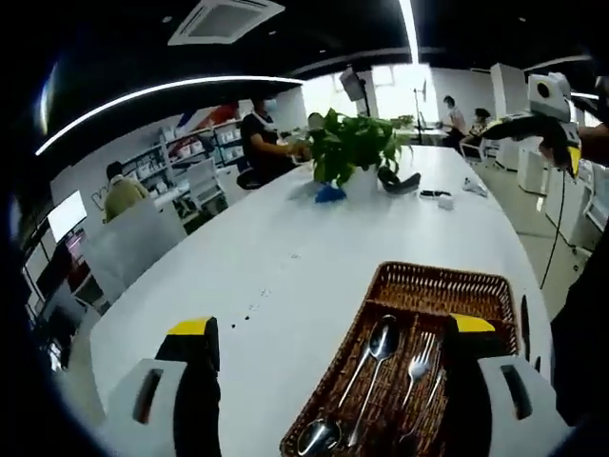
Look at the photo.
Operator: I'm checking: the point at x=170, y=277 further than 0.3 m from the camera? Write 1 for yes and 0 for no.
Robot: 1
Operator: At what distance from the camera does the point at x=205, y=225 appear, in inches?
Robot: It's about 31.7 in away.
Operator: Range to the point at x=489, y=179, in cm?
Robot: Approximately 240.6 cm.
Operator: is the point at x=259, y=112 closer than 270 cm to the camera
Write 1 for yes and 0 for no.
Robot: 1
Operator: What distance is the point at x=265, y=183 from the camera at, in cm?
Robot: I'd say 148.9 cm.
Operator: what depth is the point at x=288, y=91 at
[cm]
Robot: 471.1 cm or so.
